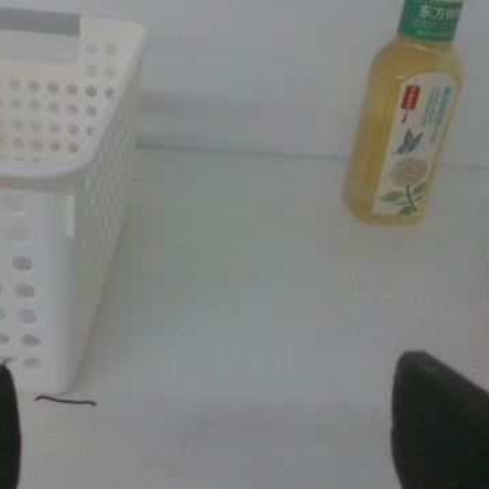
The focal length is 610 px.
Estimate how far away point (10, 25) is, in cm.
45.9
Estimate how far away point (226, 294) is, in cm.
42.9
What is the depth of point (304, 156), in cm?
63.9
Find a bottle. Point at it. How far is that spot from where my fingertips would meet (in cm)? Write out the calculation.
Where the fingertips would meet: pixel (212, 396), depth ≈ 11.9 cm
Bottle: pixel (417, 69), depth ≈ 44.6 cm
Forward = object depth − fingertip depth = 44.6 − 11.9 = 32.7 cm
Right of the fingertips ≈ 15.9 cm
Down from the fingertips ≈ -15.8 cm
Straight-line distance = √(forward² + right² + down²) = √(32.7² + 15.9² + (-15.8)²) = 39.6 cm
